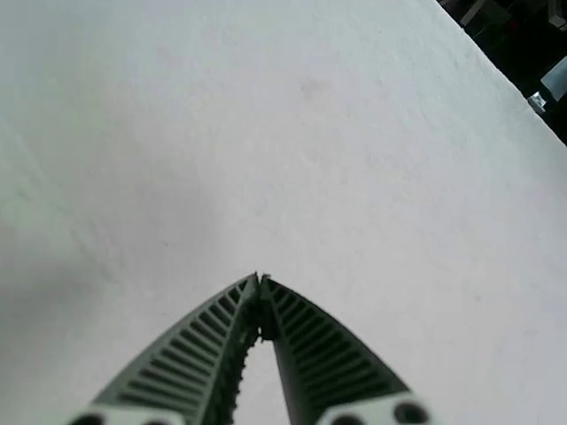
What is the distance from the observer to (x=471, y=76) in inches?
11.46

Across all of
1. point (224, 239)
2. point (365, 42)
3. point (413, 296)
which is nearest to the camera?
point (224, 239)

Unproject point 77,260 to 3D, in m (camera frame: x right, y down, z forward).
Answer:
(-0.081, 0.019, 0.159)

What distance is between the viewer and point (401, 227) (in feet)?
0.731

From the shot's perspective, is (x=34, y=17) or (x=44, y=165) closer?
(x=44, y=165)

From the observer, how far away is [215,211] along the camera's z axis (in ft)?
0.612

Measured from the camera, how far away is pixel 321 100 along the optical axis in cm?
23.4

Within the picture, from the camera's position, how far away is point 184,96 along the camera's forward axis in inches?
7.95

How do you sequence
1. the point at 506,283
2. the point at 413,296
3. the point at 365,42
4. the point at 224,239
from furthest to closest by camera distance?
the point at 365,42
the point at 506,283
the point at 413,296
the point at 224,239

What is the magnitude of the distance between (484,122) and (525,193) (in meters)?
0.055

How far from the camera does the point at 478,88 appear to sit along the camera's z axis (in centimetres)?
28.9

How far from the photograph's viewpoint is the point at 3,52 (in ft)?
0.580

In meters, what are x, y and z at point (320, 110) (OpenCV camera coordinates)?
(0.021, -0.059, 0.231)

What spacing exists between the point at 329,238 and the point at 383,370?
0.388 feet

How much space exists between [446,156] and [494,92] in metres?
0.082

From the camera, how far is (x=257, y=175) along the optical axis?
20.1 centimetres

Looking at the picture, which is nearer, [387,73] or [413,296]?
[413,296]

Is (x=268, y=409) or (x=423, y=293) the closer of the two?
(x=268, y=409)

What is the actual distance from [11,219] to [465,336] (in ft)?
0.718

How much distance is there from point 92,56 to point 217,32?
6.8cm

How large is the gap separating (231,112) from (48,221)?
10.0 cm

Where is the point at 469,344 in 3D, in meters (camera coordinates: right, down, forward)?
(0.098, 0.070, 0.212)

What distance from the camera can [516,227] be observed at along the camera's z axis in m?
0.255
